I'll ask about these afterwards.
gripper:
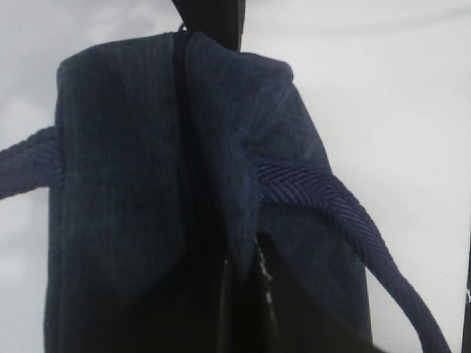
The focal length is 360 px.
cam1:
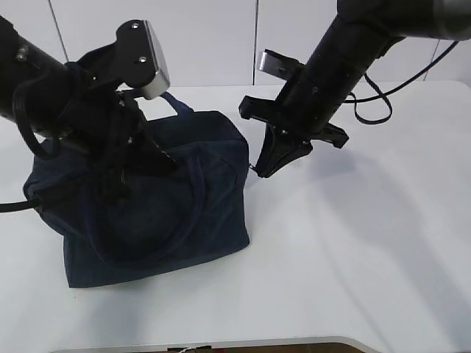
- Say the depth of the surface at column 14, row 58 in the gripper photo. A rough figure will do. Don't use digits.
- three hundred forty-three millimetres
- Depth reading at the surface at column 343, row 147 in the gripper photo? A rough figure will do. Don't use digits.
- two hundred fifty-three millimetres
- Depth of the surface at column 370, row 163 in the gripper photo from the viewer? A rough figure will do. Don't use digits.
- two hundred forty-six millimetres
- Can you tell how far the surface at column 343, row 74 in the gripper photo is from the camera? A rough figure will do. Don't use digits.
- two hundred seventy millimetres
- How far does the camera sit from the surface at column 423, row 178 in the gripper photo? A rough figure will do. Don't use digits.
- two hundred thirty-seven millimetres
